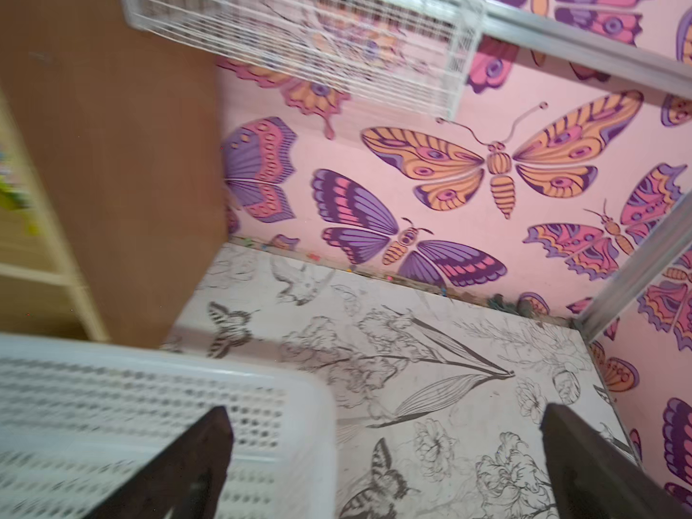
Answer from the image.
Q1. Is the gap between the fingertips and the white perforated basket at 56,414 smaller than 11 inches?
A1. No.

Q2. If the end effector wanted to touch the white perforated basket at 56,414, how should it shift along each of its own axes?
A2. 12.2 inches to the left, 7.1 inches down, 5.4 inches forward.

